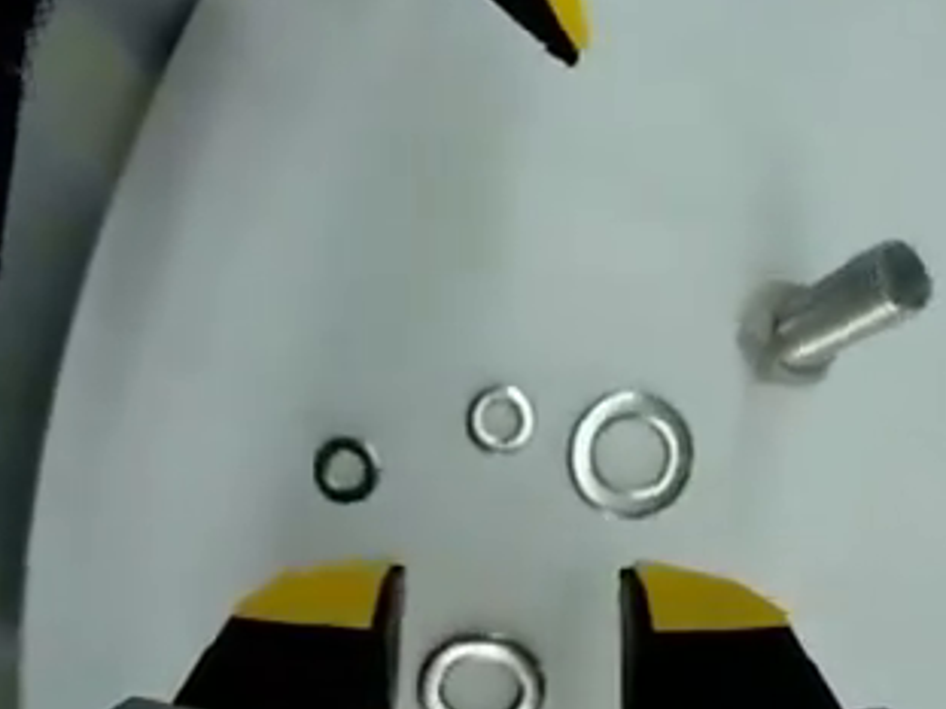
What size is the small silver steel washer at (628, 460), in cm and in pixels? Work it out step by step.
Real size ≈ 3.6 cm
Edge pixels: (610, 514), (650, 395)
Size in the image = √((650 - 610)² + (514 - 395)²) = 126 px
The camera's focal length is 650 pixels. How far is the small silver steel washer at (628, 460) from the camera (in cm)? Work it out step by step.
Distance = focal length · real size / size in the image = 650 · 3.6 / 126 = 18.6 cm
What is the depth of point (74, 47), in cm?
19.0
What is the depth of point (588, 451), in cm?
17.8
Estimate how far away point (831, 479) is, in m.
0.174
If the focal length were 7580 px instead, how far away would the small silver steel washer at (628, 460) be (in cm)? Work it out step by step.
Distance = focal length · real size / size in the image = 7580 · 3.6 / 126 = 216.6 cm
